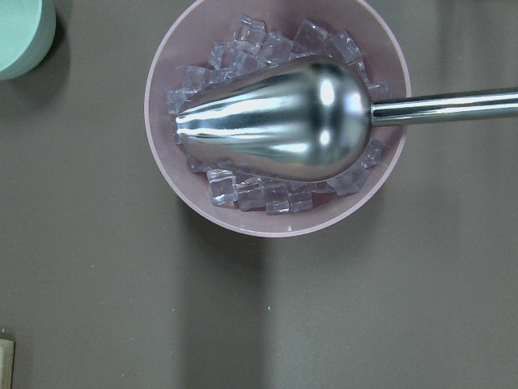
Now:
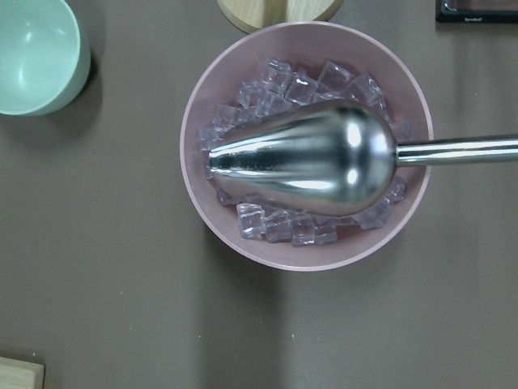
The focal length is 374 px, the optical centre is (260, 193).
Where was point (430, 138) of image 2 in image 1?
[408, 95]
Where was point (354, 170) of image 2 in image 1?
[326, 130]
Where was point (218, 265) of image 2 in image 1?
[192, 237]
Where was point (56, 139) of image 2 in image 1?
[21, 107]
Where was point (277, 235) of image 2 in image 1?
[250, 203]
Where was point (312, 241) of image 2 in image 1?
[287, 208]
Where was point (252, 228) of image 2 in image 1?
[223, 196]
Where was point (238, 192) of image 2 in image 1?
[208, 157]
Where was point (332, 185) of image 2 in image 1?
[304, 147]
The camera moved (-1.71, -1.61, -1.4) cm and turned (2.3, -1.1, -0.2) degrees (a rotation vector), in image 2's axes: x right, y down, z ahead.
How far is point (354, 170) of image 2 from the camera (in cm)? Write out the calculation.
Match in image 1: (326, 130)
Lens distortion: small
Without the rotation = (326, 130) rotated by (-2.3, 1.1, 0.2) degrees = (333, 145)
Disparity in y = 145 − 170 = -25 px
Pixels from centre = 145 − 193 = -48 px
Depth = (focal length × move down − pixels from centre × move ahead) / disparity = (374 × (-1.61) − (-48) × (-1.4)) / (-25) = (-602.14 − 67.2) / (-25) = -669.34 / (-25) = 26.8 cm
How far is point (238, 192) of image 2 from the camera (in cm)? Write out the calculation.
Match in image 1: (208, 157)
Lens distortion: small
Without the rotation = (208, 157) rotated by (-2.3, 1.1, 0.2) degrees = (216, 172)
Disparity in x = 216 − 238 = -22 px
Pixels from centre = 216 − 260 = -44 px
Depth = (focal length × move right − pixels from centre × move ahead) / disparity = (374 × (-1.71) − (-44) × (-1.4)) / (-22) = (-639.54 − 61.6) / (-22) = -701.14 / (-22) = 31.9 cm
